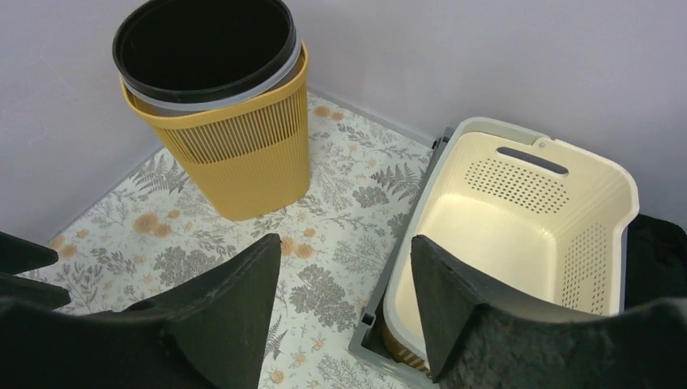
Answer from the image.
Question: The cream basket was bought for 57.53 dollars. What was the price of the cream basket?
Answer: 57.53 dollars

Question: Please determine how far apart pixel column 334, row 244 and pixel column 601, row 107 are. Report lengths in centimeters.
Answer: ~49.8 cm

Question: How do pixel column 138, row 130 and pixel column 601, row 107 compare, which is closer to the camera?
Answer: Pixel column 601, row 107

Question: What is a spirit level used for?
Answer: It is used to check whether a surface is perfectly horizontal or vertical.

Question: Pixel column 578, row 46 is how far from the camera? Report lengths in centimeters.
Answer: ~50.6 cm

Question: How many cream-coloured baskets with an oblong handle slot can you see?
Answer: Just one

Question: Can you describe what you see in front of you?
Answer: A yellow bin with black and grey containers nested in it stands on a floral-patterned surface near a cream plastic basket, with dark gripper fingers in the foreground.

